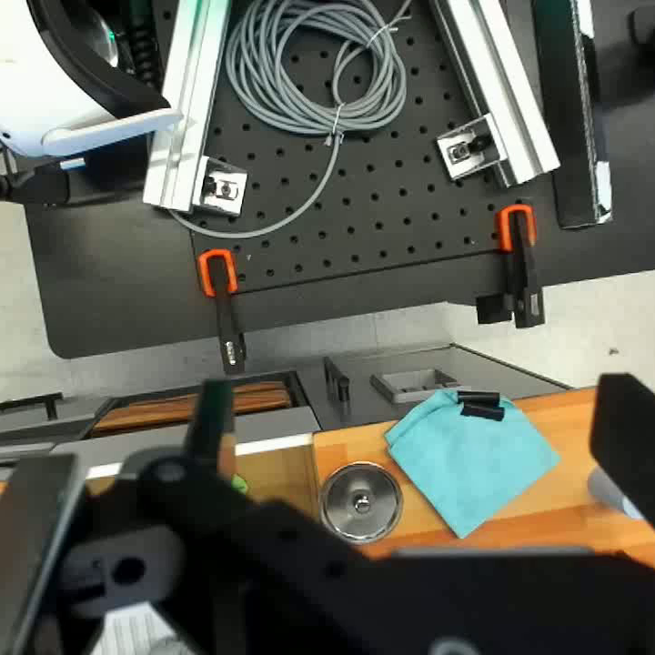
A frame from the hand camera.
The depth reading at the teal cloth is 0.769 m.
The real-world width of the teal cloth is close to 0.145 m.
